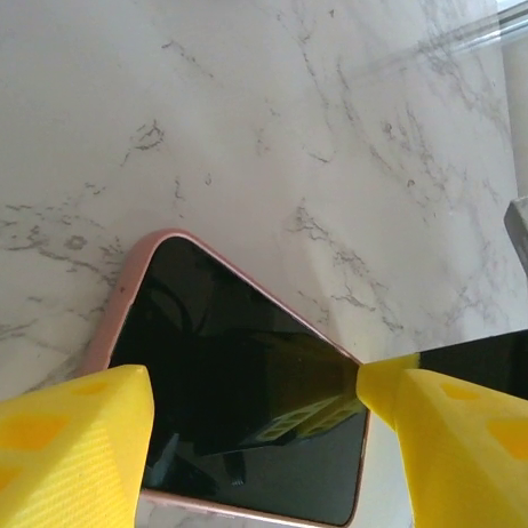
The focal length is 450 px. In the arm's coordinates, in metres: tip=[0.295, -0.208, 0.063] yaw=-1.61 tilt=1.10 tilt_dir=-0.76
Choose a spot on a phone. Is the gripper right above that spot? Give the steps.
Phone: pixel (214, 322)
Where the gripper would land: (122, 378)
Error right in the image ≈ 0.027 m
Error up in the image ≈ 0.017 m
Image right, in the arm's axes = (cos(yaw), sin(yaw)) = (cos(-1.61), sin(-1.61)) = (-0.039, -0.999)
Image up, in the arm's axes = (-sin(yaw), cos(yaw)) = (0.999, -0.039)
Move = error right × image right + error up × image up = 0.027 × (-0.039, -0.999) + 0.017 × (0.999, -0.039) = (0.016, -0.028) m
Target = tip + move = (0.295, -0.208) + (0.016, -0.028) = (0.311, -0.236) m
Length of the move = √(0.016² + (-0.028)²) = 0.032 m
Lined up (within 0.02 m)? 0.032 ≥ 0.02, so no
